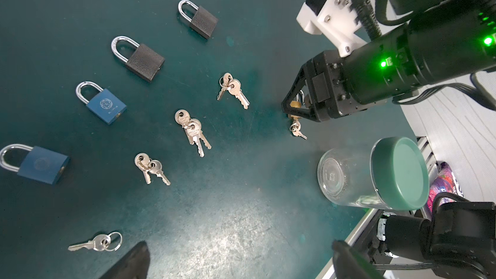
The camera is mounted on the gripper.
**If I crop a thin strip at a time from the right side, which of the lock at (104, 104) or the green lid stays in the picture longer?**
the lock

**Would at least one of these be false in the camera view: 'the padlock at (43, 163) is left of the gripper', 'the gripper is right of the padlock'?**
no

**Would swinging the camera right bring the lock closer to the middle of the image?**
no

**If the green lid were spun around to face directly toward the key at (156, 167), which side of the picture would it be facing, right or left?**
left

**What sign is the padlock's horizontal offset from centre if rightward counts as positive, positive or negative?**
negative

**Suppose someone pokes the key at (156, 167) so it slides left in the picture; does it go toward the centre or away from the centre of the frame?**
away from the centre

